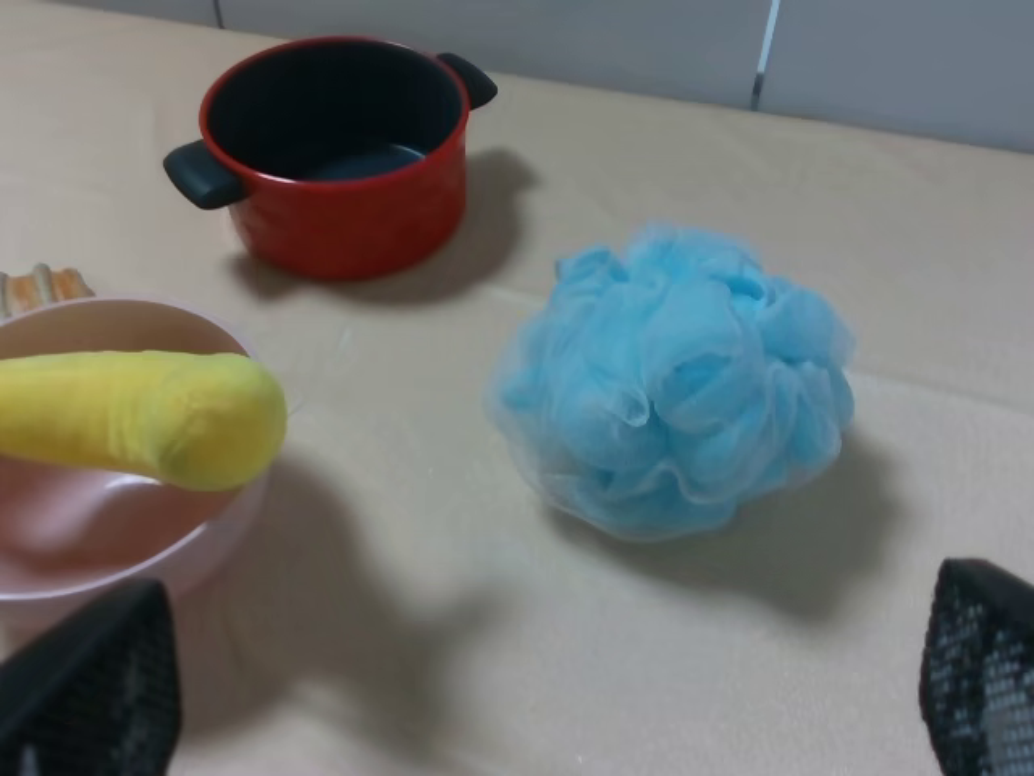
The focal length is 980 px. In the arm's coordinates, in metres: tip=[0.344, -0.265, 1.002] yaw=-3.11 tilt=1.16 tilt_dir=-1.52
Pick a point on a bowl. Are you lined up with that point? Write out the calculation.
Bowl: at (81, 534)
Spot straight below the gripper: below the picture
Error right in the picture ≈ -0.195 m
Error up in the picture ≈ 0.198 m
Picture right, in the arm's axes = (cos(yaw), sin(yaw)) = (cos(-3.11), sin(-3.11)) = (-1.000, -0.032)
Picture up, in the arm's axes = (-sin(yaw), cos(yaw)) = (0.032, -1.000)
Move = error right * picture right + error up * picture up = -0.195 * (-1.000, -0.032) + 0.198 * (0.032, -1.000) = (0.201, -0.192) m
Target = tip + move = (0.344, -0.265) + (0.201, -0.192) = (0.545, -0.457) m
Distance to move = sqrt(0.201^2 + (-0.192)^2) = 0.278 m
Lined up (within 0.02 m)? 0.278 >= 0.02, so no
